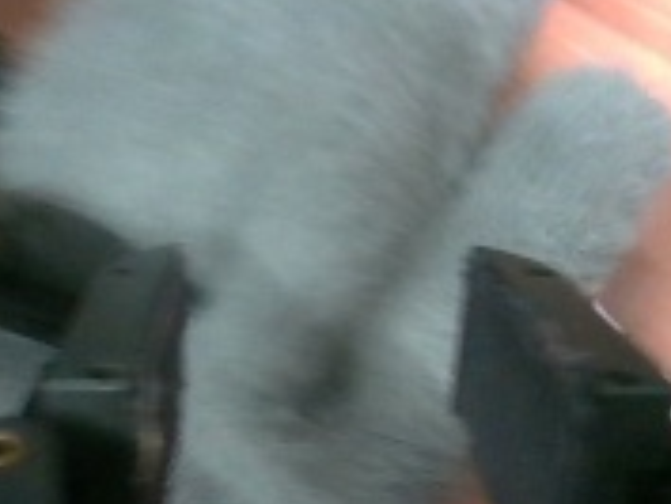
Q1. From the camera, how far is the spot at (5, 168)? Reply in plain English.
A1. The camera is 12.8 centimeters from the spot at (5, 168).

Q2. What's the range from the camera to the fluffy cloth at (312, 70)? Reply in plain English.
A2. 14.7 centimeters or so.

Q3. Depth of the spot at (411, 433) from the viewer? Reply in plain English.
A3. About 14.4 centimeters.

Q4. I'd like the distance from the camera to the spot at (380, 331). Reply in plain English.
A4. I'd estimate 14.5 centimeters.

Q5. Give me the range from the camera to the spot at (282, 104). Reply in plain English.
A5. Close to 14.5 centimeters.

